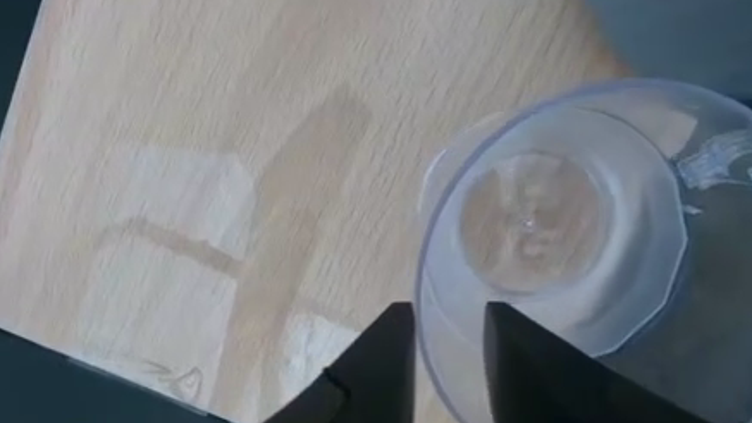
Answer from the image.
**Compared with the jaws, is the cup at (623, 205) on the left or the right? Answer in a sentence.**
Aligning the TCP with the cup at (623, 205) requires a shift to the right.

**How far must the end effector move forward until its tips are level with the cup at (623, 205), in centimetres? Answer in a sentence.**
Measured along the approach axis, the fingertips are short of the cup at (623, 205) by 4 cm.

